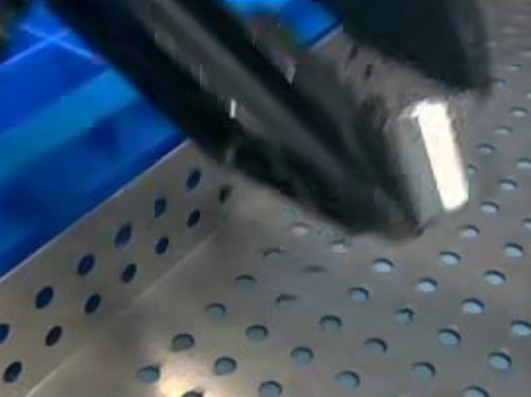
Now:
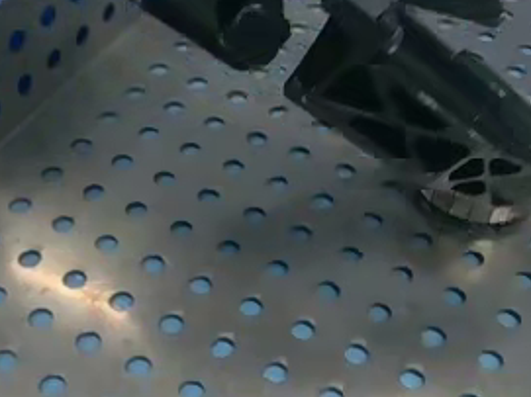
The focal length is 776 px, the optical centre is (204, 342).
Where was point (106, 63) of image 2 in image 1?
[244, 221]
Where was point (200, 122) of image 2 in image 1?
[340, 293]
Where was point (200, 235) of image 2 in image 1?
out of view
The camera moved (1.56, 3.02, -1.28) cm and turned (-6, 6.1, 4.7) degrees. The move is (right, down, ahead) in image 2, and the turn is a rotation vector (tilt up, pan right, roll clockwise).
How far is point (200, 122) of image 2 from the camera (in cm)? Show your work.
Match in image 1: (340, 293)
Lens distortion: small
Corrected for the turn = (340, 293) rotated by (6, -6.1, -4.7) degrees = (250, 204)
Parallax in y = 204 - 122 = 82 px
Pixels from centre = 204 - 342 = -138 px
Depth = (focal length × move down - pixels from centre × move ahead) / parallax = (776 × 3.02 - (-138) × (-1.28)) / 82 = (2343.52 - 176.64) / 82 = 2166.88 / 82 = 26.4 cm
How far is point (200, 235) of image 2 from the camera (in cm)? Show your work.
Match in image 1: out of view, so can't triangulate
Depth by eye ≈ 23.0 cm
